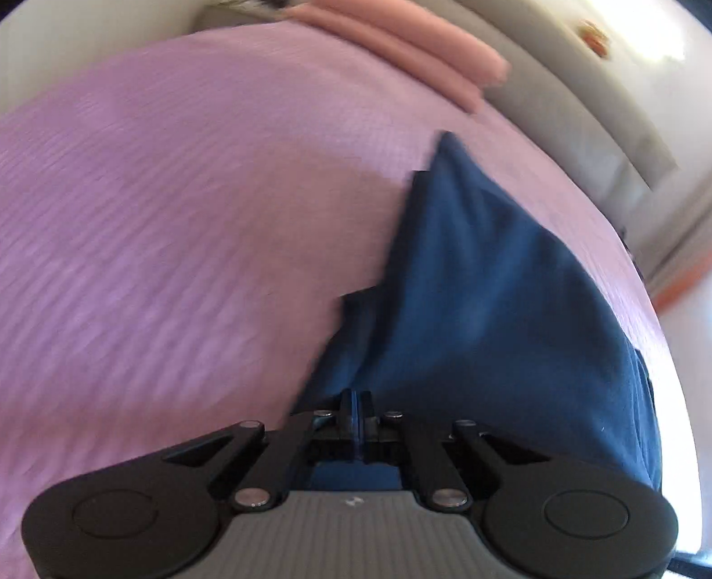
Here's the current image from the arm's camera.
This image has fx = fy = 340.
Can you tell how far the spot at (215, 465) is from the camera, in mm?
The spot at (215, 465) sits about 68 mm away.
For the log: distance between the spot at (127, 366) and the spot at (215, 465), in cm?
9.6 cm
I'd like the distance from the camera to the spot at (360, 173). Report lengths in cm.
Somewhere near 32.2 cm.
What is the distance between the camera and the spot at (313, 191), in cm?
26.8 cm from the camera.
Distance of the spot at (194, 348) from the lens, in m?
Approximately 0.153 m.
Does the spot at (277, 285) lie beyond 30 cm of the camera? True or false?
False.
